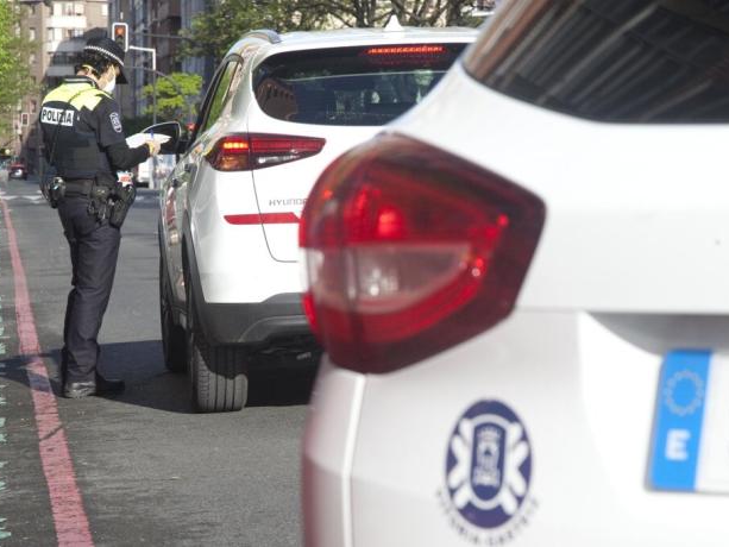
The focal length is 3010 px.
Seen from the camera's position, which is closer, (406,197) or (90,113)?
(406,197)

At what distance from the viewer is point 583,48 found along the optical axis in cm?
392

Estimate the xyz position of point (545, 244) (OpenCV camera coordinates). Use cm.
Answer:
(22, -4, 370)

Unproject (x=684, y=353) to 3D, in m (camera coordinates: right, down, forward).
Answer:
(0.39, 0.10, 3.70)

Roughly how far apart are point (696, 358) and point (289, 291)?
885cm

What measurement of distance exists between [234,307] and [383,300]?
874 cm

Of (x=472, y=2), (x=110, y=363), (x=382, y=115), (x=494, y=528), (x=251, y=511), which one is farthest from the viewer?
(x=472, y=2)

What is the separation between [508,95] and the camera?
13.0ft

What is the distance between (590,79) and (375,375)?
1.55ft

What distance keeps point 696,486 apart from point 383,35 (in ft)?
31.7

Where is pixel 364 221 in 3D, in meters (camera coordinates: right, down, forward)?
(0.00, -0.07, 3.86)

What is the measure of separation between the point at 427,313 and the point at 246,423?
9.41 meters

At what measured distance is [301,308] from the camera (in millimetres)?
12544

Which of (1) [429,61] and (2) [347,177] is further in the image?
(1) [429,61]

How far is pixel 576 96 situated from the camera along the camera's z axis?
12.6 ft

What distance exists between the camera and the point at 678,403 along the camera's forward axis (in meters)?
3.69

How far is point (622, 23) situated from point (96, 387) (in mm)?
11347

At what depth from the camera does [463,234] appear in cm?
375

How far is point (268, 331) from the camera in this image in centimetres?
1251

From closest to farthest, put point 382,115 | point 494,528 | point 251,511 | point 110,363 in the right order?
point 494,528, point 251,511, point 382,115, point 110,363

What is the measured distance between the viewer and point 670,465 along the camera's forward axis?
366 cm

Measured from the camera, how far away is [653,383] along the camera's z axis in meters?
3.72

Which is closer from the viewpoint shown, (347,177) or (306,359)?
(347,177)
